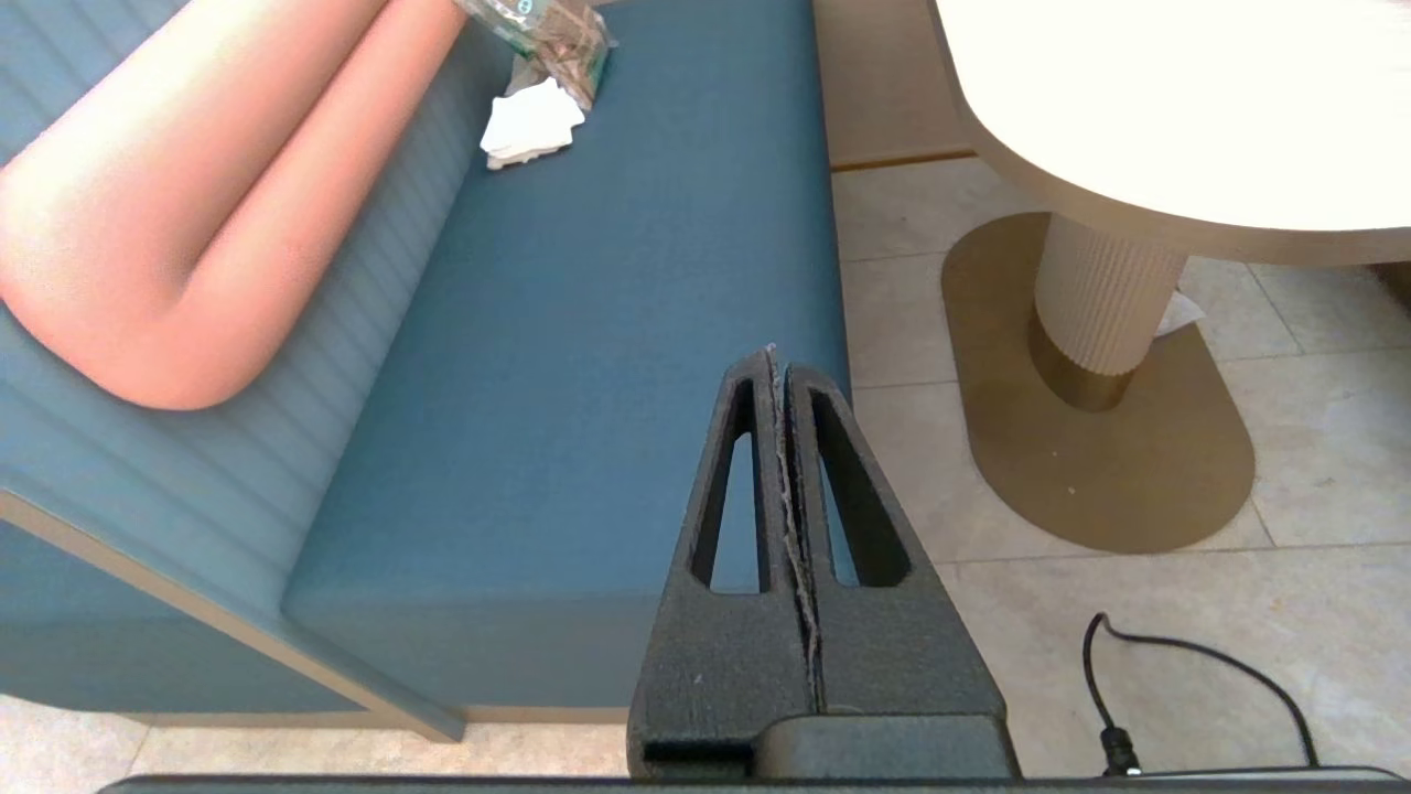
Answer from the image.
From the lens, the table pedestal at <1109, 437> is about 1.040 m away.
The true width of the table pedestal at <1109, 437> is 0.391 m.
